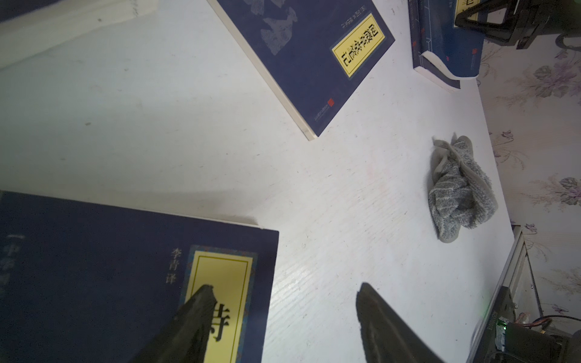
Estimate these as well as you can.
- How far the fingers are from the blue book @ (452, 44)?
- I estimate 44.1 cm.
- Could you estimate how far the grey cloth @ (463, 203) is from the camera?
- It's roughly 27.0 cm from the lens.
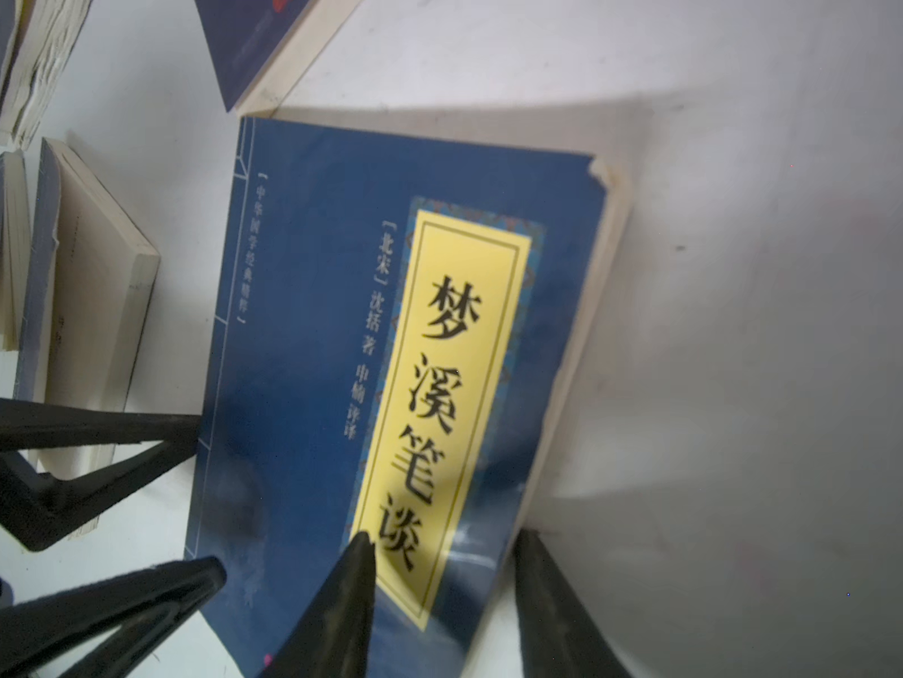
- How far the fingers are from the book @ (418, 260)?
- I estimate 6.8 cm.
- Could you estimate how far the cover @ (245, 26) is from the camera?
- It's roughly 12.6 cm from the lens.
